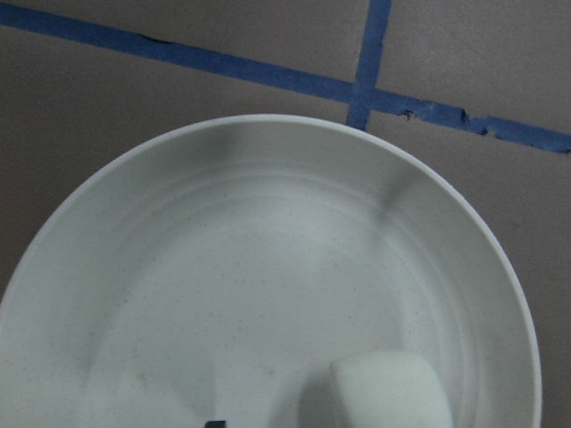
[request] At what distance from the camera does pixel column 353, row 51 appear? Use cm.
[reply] 18.9 cm.
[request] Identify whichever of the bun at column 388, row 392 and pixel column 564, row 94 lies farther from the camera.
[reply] Pixel column 564, row 94.
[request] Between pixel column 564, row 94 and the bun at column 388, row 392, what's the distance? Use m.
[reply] 0.158 m.
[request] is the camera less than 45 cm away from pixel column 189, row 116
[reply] Yes.
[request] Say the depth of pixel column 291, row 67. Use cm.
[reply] 18.7 cm.
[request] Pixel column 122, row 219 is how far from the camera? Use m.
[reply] 0.166 m.
